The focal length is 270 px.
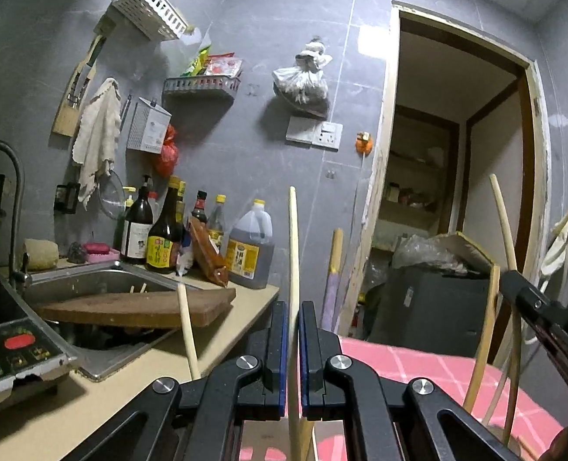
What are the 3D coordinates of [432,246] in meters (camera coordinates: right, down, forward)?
(0.759, 0.078, 1.218)

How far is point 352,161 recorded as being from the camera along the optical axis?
0.793 m

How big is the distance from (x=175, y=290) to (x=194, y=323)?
0.316 meters

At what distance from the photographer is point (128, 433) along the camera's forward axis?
4.6cm

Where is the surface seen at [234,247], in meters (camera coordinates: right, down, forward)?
(-0.142, 0.048, 0.763)

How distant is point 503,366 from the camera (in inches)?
26.82

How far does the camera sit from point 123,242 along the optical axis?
2.219 feet

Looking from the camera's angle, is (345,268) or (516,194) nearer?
(345,268)

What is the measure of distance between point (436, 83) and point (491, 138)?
62.9 centimetres

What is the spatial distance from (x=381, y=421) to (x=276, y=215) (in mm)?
783

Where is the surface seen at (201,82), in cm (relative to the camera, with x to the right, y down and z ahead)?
(-27.4, -49.2, 75.9)

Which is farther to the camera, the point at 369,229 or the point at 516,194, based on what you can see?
the point at 516,194

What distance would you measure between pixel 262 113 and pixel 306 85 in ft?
0.604

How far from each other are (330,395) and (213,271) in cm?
65.8

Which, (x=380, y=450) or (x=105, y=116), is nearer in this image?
(x=380, y=450)

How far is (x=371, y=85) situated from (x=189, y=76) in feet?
2.031

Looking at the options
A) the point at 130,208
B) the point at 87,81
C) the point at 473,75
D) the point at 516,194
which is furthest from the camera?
the point at 473,75

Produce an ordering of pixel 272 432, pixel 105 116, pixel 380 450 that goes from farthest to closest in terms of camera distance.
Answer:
pixel 105 116
pixel 272 432
pixel 380 450

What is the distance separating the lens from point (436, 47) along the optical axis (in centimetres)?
121.0

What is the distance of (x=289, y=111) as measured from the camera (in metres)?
0.821

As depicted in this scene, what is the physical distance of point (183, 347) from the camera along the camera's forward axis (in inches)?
13.64

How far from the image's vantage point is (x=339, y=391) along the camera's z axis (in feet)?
0.227

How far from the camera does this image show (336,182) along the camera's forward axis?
0.801 meters
